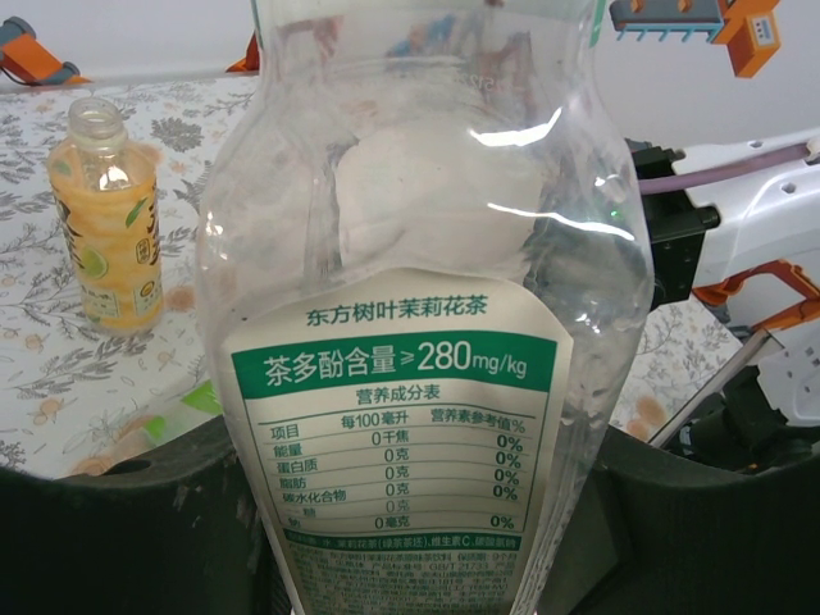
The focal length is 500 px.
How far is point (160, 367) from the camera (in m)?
0.434
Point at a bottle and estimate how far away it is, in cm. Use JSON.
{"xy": [100, 172], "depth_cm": 30.9}
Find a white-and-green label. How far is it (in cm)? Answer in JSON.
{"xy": [402, 391], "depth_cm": 7.0}
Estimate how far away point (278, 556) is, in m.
0.085
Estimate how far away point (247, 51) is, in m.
0.739
